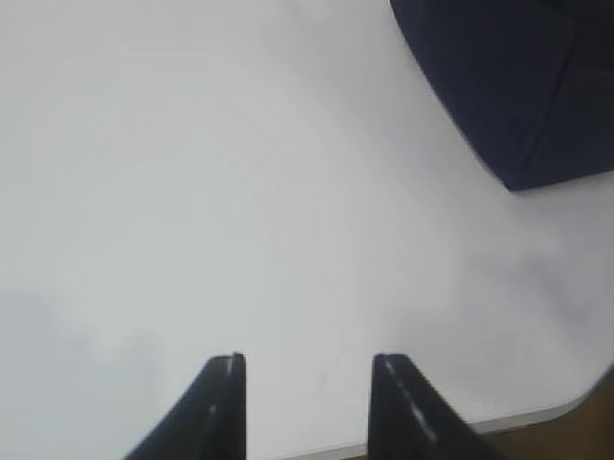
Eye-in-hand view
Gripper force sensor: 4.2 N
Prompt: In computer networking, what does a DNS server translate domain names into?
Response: It translates domain names into IP addresses.

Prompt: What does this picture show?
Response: Two black gripper fingers reach over a mostly bare white surface, with a dark navy object partly in view at the top right.

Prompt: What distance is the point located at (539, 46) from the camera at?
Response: The camera is 330 mm from the point located at (539, 46).

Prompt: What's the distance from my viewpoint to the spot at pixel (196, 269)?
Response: About 384 mm.

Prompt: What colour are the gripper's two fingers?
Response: Black

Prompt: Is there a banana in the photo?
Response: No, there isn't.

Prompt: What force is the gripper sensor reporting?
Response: The gripper force sensor reports 4.2 N.

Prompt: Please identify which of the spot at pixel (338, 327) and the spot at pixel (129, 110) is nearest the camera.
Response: Pretty sure it's the spot at pixel (338, 327).

